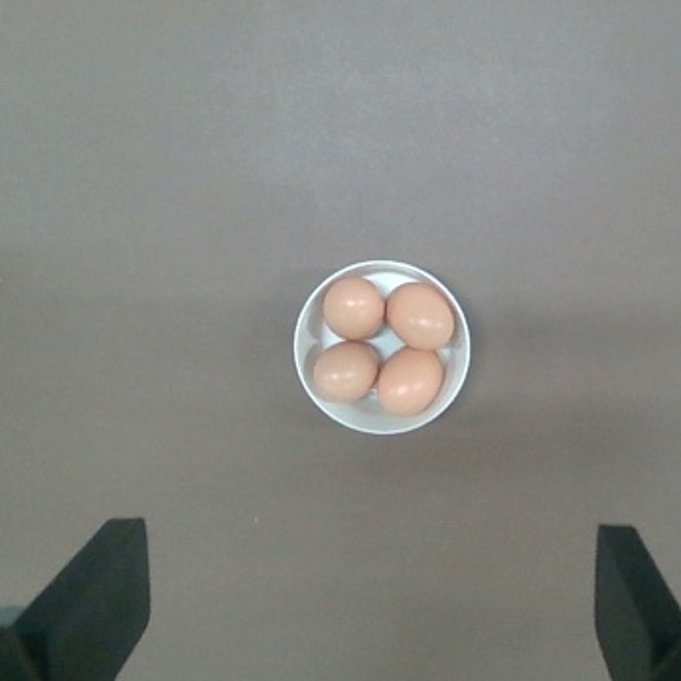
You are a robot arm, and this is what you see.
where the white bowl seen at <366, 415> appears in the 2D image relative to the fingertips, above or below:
above
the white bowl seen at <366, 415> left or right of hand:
left
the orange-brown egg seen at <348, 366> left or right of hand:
left
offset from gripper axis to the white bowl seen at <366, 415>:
left by 1.2in, then down by 3.5in
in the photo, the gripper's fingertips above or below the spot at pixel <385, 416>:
below
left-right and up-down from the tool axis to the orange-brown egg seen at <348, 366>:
left by 1.6in, then down by 1.9in
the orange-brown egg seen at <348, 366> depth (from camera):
20.4in
